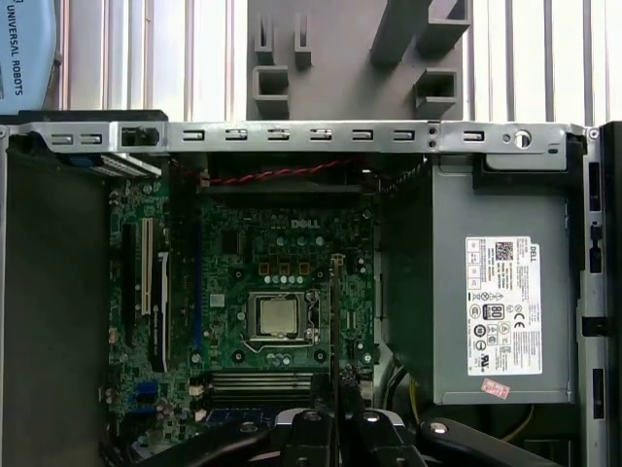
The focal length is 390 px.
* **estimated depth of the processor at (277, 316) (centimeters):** 35.0
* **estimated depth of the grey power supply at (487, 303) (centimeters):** 21.6
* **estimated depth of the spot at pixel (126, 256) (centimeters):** 35.0
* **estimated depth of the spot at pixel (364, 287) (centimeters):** 35.8
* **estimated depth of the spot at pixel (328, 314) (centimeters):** 35.6
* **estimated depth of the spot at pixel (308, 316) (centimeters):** 35.1
